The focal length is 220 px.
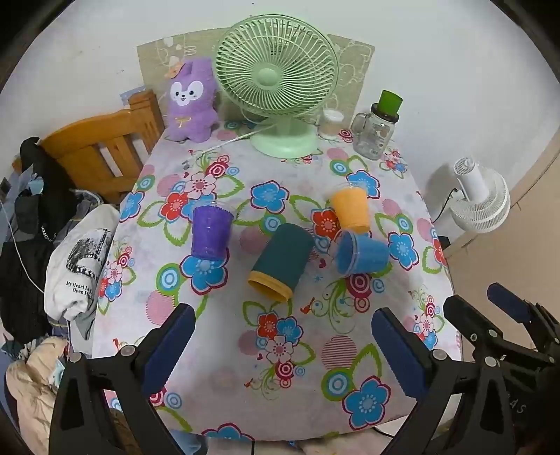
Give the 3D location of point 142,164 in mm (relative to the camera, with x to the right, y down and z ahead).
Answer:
(-514, -293, 630)

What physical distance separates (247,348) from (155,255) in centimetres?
22.8

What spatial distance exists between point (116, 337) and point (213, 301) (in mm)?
201

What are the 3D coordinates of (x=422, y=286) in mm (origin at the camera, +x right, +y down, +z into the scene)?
(280, 84, 355)

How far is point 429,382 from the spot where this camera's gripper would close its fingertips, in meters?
0.10

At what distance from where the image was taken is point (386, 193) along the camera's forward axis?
0.46m

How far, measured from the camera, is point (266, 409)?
24.7 cm

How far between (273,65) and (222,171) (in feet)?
0.84

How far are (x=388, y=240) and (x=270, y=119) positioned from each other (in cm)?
42.1

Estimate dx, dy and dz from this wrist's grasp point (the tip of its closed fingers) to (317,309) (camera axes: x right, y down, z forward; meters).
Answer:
(0.057, 0.069, 0.194)

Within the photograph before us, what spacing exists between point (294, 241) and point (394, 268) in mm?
209

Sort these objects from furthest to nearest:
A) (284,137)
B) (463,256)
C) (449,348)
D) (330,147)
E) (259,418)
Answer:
(463,256)
(330,147)
(284,137)
(449,348)
(259,418)

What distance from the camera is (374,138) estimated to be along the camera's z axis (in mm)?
449

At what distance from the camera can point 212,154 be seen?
0.47 meters

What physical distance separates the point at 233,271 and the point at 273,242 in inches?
3.32

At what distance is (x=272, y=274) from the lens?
0.28 m

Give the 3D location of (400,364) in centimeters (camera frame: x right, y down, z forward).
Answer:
(5.3, 5.4, 7.4)

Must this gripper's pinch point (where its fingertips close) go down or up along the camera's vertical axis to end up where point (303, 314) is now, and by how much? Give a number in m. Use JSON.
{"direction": "down", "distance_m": 0.074}

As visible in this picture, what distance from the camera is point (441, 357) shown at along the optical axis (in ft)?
0.20

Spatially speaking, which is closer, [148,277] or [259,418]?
[259,418]

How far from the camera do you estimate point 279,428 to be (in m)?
0.23

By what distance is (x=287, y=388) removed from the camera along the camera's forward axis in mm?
265

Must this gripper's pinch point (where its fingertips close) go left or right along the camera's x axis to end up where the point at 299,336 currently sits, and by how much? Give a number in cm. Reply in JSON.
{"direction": "right", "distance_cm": 2.7}

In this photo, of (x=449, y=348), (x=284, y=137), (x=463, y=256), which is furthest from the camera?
(x=463, y=256)

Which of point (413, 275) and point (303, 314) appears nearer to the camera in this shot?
point (303, 314)

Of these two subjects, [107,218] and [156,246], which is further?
[107,218]

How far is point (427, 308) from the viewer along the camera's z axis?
0.34m
